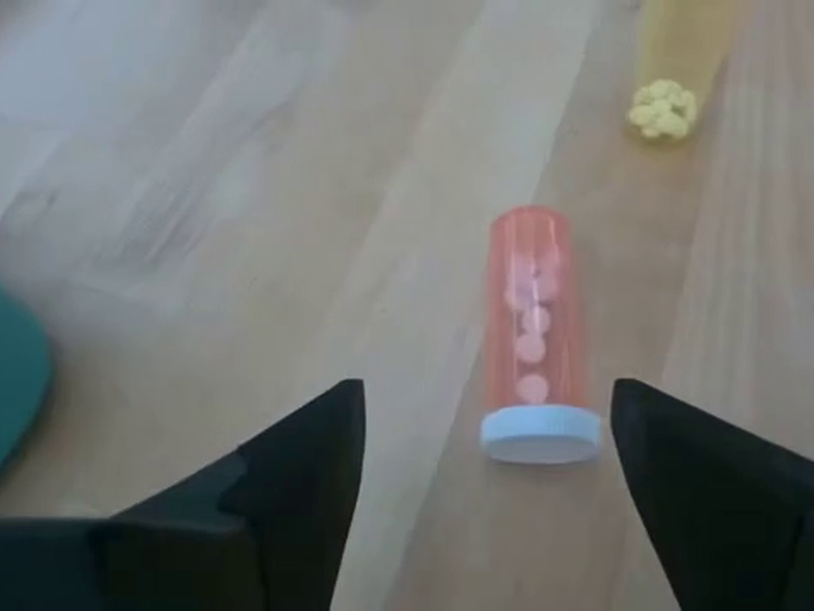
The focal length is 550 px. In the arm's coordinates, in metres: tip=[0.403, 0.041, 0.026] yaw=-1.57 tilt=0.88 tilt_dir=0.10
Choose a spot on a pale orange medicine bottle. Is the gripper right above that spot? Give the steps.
Pale orange medicine bottle: pixel (541, 423)
Going straight down, the gripper lands at: (495, 431)
Gap right in the image ≈ 0.010 m
Gap up in the image ≈ 0.000 m
Image right, in the arm's axes = (cos(yaw), sin(yaw)) = (cos(-1.57), sin(-1.57)) = (0.001, -1.000)
Image up, in the arm's axes = (-sin(yaw), cos(yaw)) = (1.000, 0.001)
Move = gap right × image right + gap up × image up = 0.010 × (0.001, -1.000) + 0.000 × (1.000, 0.001) = (0.000, -0.010) m
Goal = tip + move = (0.403, 0.041) + (0.000, -0.010) = (0.403, 0.031) m
Length of the move = √(0.000² + (-0.010)²) = 0.010 m
Lined up (within 0.02 m)? 0.010 < 0.02, so yes
